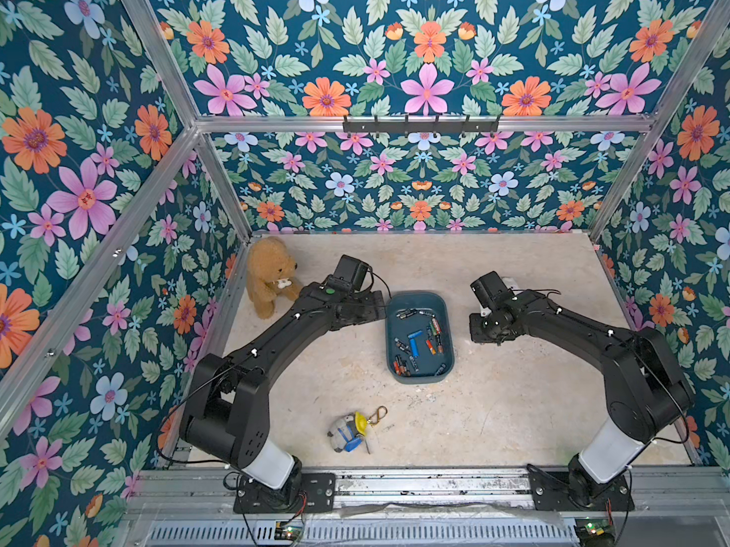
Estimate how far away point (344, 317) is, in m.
0.65
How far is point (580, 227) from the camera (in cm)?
125.5
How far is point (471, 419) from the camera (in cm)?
85.1
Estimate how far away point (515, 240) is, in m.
1.22
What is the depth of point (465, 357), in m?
0.95
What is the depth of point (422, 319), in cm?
101.1
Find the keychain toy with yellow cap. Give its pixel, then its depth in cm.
(347, 433), 78.7 cm
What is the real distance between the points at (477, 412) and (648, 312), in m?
0.56
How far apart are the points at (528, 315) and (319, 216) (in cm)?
79.7
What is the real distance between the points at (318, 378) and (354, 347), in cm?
11.8
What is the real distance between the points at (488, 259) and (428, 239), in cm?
20.8
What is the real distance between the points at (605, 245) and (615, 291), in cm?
17.0
